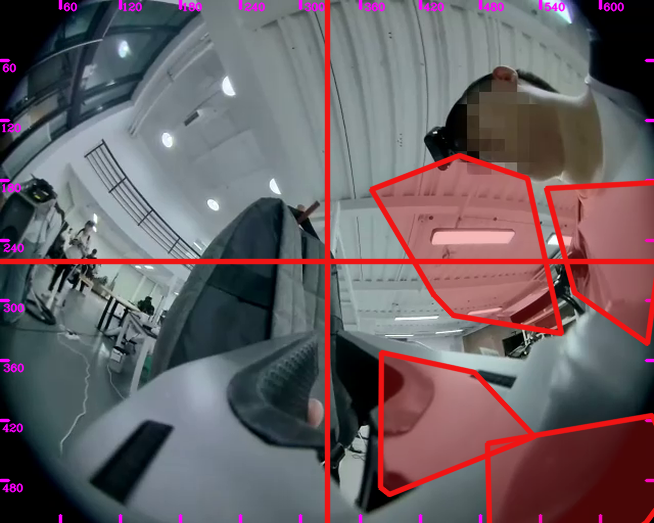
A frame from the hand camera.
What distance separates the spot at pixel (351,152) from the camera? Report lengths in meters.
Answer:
1.24 m
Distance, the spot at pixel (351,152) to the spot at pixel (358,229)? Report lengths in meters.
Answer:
0.97 m
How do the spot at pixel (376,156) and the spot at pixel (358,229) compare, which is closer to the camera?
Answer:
the spot at pixel (376,156)
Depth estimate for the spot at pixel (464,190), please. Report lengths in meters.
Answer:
1.26 m
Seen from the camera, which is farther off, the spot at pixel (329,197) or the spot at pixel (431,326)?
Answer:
the spot at pixel (431,326)
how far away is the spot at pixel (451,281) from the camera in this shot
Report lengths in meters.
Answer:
2.59 m
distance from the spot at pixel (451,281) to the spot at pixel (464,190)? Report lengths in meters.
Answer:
2.04 m
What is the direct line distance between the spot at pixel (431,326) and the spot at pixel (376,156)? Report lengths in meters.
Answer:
5.57 m
